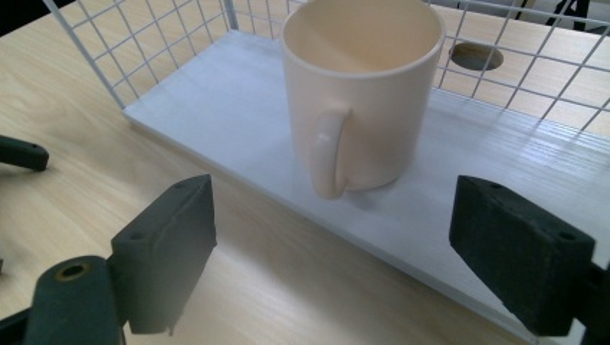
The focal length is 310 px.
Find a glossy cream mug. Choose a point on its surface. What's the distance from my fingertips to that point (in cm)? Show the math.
Where the fingertips would meet: pixel (329, 190), depth: about 11.2 cm
Glossy cream mug: pixel (364, 89), depth: about 13.4 cm
Ahead = object depth - fingertip depth = 13.4 - 11.2 = 2.2 cm
Right of the fingertips: about 1.7 cm
Down from the fingertips: about -4.2 cm
Distance = sqrt(ahead^2 + right^2 + down^2) = sqrt(2.2^2 + 1.7^2 + (-4.2)^2) = 5.0 cm
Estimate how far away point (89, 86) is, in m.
0.33
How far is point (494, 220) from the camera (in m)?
0.08
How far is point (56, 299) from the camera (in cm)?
5.3
